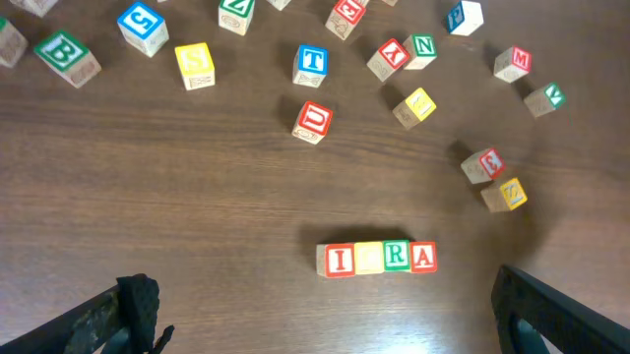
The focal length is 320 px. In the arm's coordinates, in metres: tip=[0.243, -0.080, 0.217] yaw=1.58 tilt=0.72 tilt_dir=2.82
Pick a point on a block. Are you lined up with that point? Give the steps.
Block: pixel (62, 52)
Where the gripper would land if lowered vertically: (249, 260)
Gap right in the picture ≈ -0.171 m
Gap up in the picture ≈ 0.174 m
Picture right, in the arm's axes = (cos(yaw), sin(yaw)) = (cos(1.58), sin(1.58)) = (-0.009, 1.000)
Picture up, in the arm's axes = (-sin(yaw), cos(yaw)) = (-1.000, -0.009)
Move = gap right · picture right + gap up · picture up = -0.171 · (-0.009, 1.000) + 0.174 · (-1.000, -0.009) = (-0.172, -0.173) m
New position = tip + move = (0.243, -0.080) + (-0.172, -0.173) = (0.071, -0.253) m
Distance to move = √((-0.172)² + (-0.173)²) = 0.244 m
Lined up (within 0.02 m)? 0.244 ≥ 0.02, so no
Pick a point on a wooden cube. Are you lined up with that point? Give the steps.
Wooden cube: pixel (338, 19)
Where the gripper would land if lowered vertically: (249, 260)
Gap right in the picture ≈ 0.083 m
Gap up in the picture ≈ 0.271 m
Picture right, in the arm's axes = (cos(yaw), sin(yaw)) = (cos(1.58), sin(1.58)) = (-0.009, 1.000)
Picture up, in the arm's axes = (-sin(yaw), cos(yaw)) = (-1.000, -0.009)
Move = gap right · picture right + gap up · picture up = 0.083 · (-0.009, 1.000) + 0.271 · (-1.000, -0.009) = (-0.272, 0.081) m
New position = tip + move = (0.243, -0.080) + (-0.272, 0.081) = (-0.029, 0.001) m
Distance to move = √((-0.272)² + 0.081²) = 0.284 m
Lined up (within 0.02 m)? 0.284 ≥ 0.02, so no
